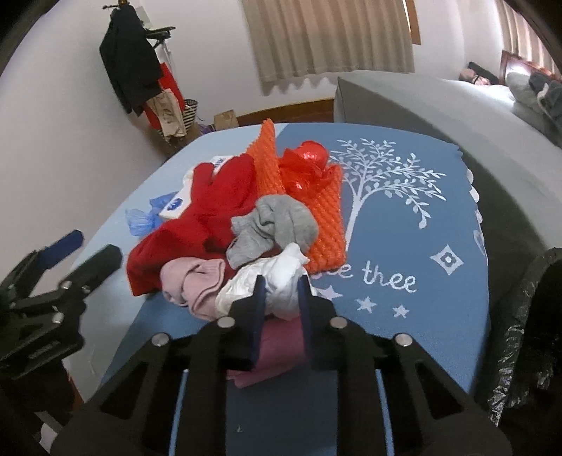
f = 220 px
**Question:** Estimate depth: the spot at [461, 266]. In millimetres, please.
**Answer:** The camera is 136 millimetres from the spot at [461, 266].

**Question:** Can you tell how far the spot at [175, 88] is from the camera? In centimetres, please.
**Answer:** That's 107.5 centimetres.

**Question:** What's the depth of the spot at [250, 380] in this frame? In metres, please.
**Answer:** Around 0.112 metres.

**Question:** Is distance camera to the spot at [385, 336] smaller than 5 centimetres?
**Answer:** no

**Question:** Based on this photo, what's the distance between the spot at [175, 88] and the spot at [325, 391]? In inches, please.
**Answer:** Just about 63.5 inches.

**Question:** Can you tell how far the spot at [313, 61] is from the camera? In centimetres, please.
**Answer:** Looks like 146.0 centimetres.

